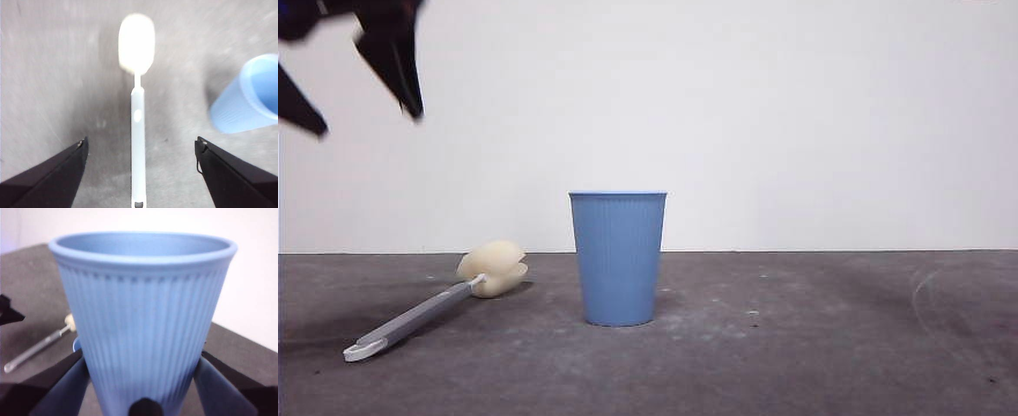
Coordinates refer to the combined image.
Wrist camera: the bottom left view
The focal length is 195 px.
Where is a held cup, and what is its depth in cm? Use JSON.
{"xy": [143, 316], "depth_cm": 6.5}
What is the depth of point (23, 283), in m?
0.75
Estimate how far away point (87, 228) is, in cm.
89.7
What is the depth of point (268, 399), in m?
0.06
